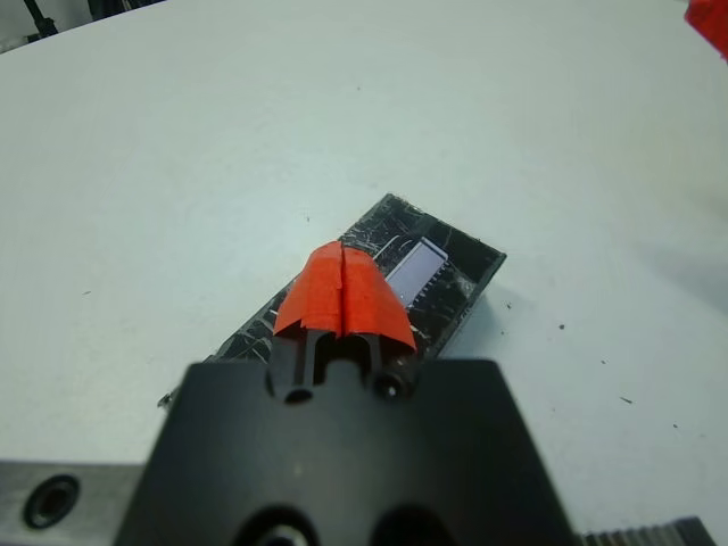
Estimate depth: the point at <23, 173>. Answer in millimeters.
approximately 195 mm
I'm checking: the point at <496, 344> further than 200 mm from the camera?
nope
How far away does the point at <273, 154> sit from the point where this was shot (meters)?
approximately 0.209 m
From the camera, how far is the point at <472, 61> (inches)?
approximately 11.0 in
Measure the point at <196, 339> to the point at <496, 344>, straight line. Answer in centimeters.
approximately 12.4 cm
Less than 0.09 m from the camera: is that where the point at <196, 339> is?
nope
